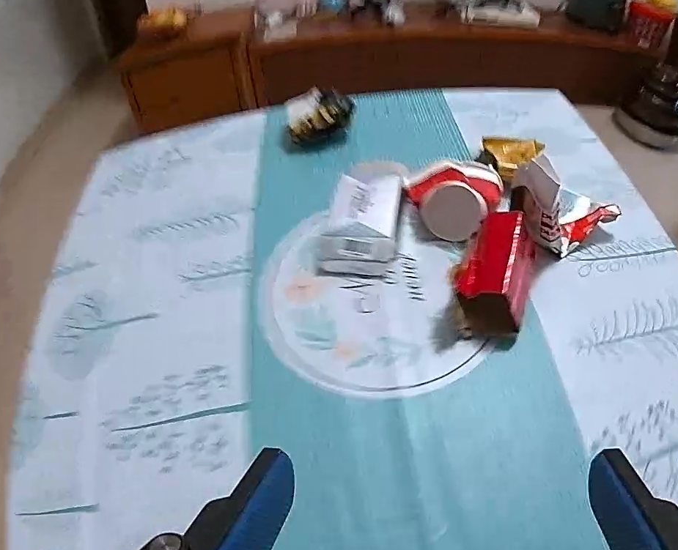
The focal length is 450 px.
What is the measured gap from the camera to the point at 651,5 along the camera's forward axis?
4.654ft

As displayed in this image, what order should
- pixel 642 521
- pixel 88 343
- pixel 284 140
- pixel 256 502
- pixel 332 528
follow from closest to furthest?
pixel 642 521
pixel 256 502
pixel 332 528
pixel 88 343
pixel 284 140

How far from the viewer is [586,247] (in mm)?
367

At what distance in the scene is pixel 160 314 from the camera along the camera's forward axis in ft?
1.226

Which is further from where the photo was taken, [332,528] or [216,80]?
[216,80]

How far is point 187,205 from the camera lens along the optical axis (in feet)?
1.514

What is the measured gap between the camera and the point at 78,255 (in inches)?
17.40

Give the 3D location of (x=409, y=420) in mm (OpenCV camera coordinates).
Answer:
(46, 97, 289)

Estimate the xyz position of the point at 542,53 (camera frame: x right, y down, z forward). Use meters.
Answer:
(0.769, -0.944, 1.556)

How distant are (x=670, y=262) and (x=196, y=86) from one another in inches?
62.31

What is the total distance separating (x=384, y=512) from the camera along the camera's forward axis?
0.827 feet

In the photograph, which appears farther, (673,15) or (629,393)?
(673,15)

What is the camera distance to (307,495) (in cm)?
26.5

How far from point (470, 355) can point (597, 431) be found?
0.109 m

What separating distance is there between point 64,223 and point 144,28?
81.0 cm

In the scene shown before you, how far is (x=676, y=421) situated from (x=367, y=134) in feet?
1.404

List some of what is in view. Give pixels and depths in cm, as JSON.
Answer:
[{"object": "red carton", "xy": [497, 271], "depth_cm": 30.5}, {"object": "teal runner", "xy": [438, 502], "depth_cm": 25.1}, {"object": "wooden TV cabinet", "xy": [409, 55], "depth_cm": 158.2}, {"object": "desk", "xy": [145, 311], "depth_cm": 37.8}]

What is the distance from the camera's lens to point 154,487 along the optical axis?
10.96 inches
